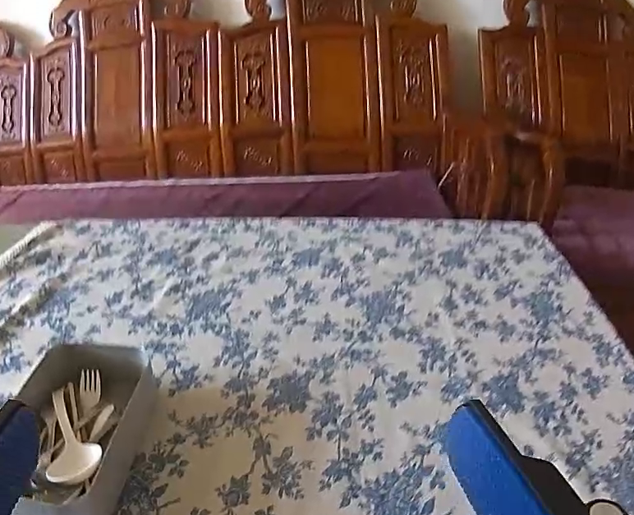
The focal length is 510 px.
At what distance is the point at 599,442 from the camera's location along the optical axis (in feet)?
1.411

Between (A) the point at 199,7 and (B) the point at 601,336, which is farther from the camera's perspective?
(A) the point at 199,7

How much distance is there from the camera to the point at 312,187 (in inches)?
55.21

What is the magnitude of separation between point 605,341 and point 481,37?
3.755ft

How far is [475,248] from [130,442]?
2.026 ft

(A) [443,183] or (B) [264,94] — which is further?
(B) [264,94]

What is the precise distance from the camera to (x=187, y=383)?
0.524 m

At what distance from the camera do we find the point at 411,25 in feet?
4.622

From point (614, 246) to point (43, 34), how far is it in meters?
1.892

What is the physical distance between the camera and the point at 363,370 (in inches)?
21.57

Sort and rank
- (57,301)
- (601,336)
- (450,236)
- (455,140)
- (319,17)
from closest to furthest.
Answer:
(601,336) → (57,301) → (450,236) → (455,140) → (319,17)

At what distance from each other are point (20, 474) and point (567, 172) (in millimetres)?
1654

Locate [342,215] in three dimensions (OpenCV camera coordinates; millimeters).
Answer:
(63, -101, 1224)

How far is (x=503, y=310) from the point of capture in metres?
0.648

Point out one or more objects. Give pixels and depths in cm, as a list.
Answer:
- white spoon (72, 457): 38.2 cm

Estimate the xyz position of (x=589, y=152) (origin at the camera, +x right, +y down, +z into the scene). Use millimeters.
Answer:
(885, -333, 1436)

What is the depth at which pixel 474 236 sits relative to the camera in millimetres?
859

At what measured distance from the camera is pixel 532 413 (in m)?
0.475
